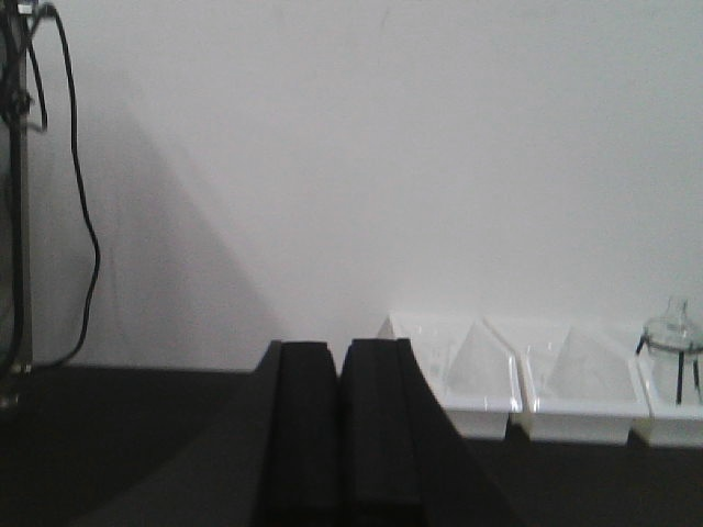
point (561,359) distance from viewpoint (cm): 79
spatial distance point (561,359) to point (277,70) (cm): 62
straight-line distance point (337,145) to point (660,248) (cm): 56
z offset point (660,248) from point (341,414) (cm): 81
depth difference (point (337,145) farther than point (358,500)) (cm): 81
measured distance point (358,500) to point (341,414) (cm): 2
